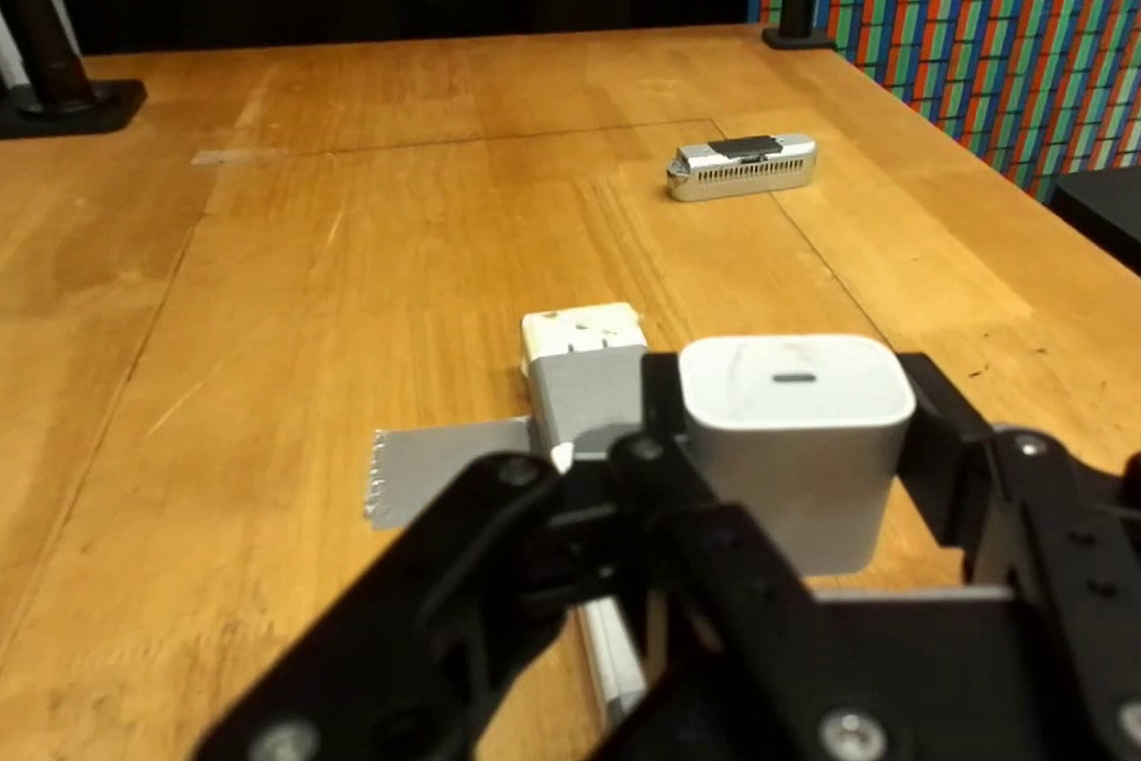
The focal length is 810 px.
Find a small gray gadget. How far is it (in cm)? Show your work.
Position in the image: (745, 165)
Edges: (667, 176), (816, 156)
Apparent size = √((816 − 667)² + (176 − 156)²) = 150 px
True size ≈ 8.7 cm
Depth = focal length × true size ÷ apparent size = 810 × 8.7 ÷ 150 = 47.0 cm
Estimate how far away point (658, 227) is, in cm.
42.7
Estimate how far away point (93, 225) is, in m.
0.419
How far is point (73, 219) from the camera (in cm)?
42.6
